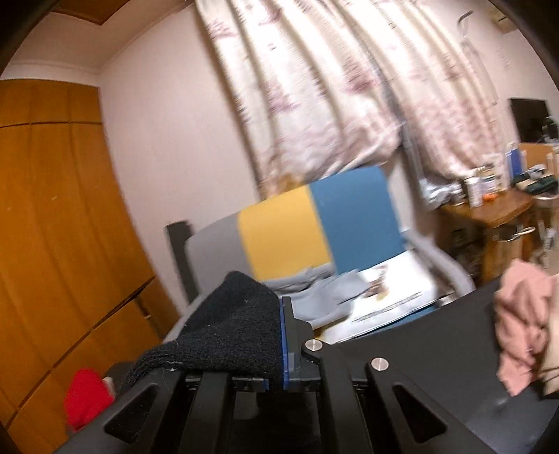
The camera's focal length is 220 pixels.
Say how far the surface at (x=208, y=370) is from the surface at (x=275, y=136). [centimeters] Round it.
roughly 112 centimeters
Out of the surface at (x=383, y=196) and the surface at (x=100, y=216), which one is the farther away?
The more distant is the surface at (x=100, y=216).
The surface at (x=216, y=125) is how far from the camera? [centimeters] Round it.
The surface at (x=216, y=125) sits about 111 centimeters away.
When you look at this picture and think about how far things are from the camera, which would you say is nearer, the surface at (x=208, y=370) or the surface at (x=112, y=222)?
Should be the surface at (x=208, y=370).
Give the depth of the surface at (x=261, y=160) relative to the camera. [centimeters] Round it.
Around 108 centimeters.
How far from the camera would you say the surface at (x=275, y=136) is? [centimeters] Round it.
Close to 101 centimeters.
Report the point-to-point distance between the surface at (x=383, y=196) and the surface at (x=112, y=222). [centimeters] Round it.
That's roughly 169 centimeters.
